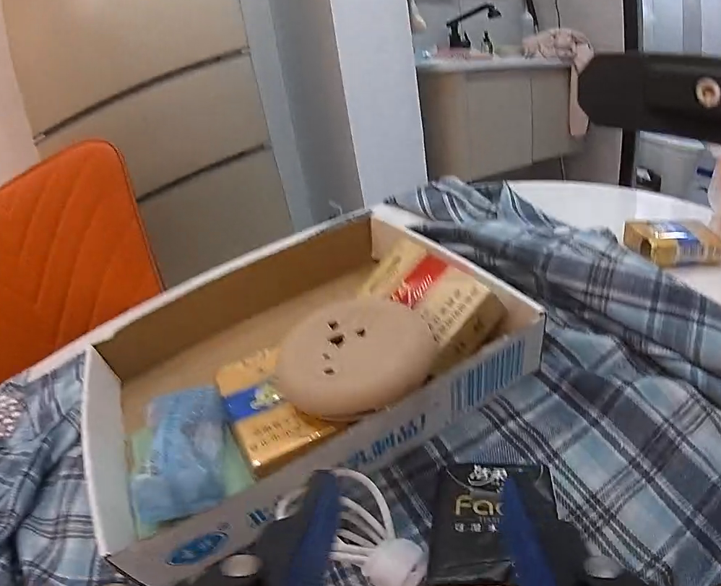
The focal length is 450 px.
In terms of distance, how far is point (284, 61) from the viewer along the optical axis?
1.391m

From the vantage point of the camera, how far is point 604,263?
258 mm

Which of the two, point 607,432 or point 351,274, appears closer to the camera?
point 607,432

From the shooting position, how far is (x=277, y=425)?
0.210m

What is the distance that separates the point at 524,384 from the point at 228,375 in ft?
0.562

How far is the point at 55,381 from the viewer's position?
1.048 feet

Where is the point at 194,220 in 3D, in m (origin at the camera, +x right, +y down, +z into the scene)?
(-0.397, -0.184, 1.007)

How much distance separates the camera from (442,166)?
1489mm

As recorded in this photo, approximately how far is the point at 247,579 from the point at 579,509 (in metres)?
0.155

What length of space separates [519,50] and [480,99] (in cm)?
61.2

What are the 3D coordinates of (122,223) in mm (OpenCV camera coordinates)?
(-249, -81, 415)

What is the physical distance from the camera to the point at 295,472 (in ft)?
0.550

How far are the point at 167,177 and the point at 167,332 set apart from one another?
0.759 meters

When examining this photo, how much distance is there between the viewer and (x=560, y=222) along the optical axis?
0.388 metres

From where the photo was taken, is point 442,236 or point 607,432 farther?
point 442,236

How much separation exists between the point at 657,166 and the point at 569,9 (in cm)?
91.4

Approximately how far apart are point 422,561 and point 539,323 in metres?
0.132

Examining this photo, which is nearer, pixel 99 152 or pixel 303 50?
pixel 99 152

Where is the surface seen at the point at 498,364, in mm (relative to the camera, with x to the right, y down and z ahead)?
(68, 35, 211)

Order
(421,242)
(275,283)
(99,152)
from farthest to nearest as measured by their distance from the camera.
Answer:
(99,152)
(275,283)
(421,242)

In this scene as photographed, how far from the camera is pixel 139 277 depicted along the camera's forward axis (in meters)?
0.429

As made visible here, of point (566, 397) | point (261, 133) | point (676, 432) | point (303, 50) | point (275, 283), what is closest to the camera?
point (676, 432)

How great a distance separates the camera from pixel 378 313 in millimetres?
241
